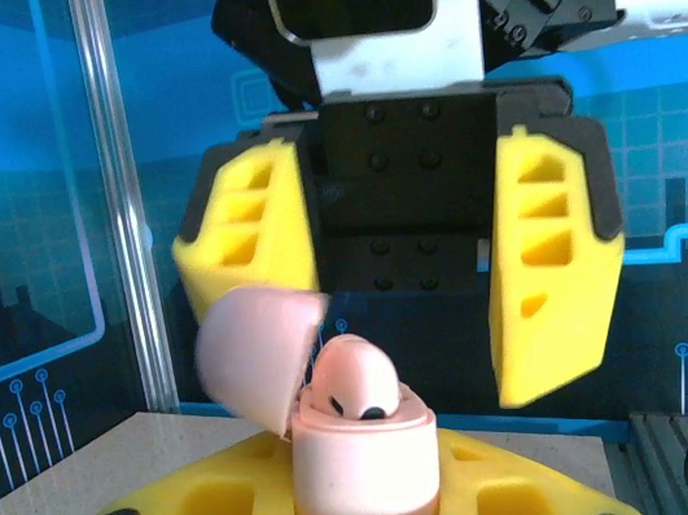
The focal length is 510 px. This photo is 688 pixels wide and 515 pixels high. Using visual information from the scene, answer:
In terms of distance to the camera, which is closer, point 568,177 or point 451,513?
point 451,513

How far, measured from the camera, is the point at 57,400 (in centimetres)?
71.2

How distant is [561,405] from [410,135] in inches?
24.38

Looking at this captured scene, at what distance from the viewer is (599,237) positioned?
0.101 m

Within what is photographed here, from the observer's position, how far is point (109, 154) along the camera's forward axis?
2.659 feet

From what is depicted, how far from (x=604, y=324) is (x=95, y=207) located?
0.832 m

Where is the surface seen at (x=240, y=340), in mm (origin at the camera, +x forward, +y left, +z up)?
(72, 15, -12)

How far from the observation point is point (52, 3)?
756 mm

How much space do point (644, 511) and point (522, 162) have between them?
50.1 centimetres

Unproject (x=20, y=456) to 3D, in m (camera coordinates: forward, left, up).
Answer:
(0.655, 0.422, -0.259)

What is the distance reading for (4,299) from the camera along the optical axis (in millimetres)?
657

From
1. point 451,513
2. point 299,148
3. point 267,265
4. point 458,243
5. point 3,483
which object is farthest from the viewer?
point 3,483

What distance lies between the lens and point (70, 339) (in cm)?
74.0

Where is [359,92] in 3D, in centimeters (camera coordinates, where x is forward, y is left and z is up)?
(16.2, -0.5, 5.3)

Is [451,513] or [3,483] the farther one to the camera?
[3,483]

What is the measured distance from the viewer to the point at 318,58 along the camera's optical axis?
6.30 inches

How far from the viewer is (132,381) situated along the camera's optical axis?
2.762ft

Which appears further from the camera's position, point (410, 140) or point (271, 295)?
point (410, 140)

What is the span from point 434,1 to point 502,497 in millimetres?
111

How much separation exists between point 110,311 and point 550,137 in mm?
818

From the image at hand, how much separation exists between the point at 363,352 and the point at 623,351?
65.6cm

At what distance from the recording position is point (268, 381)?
0.069m

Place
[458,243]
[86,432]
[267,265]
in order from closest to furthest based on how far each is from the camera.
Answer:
1. [267,265]
2. [458,243]
3. [86,432]
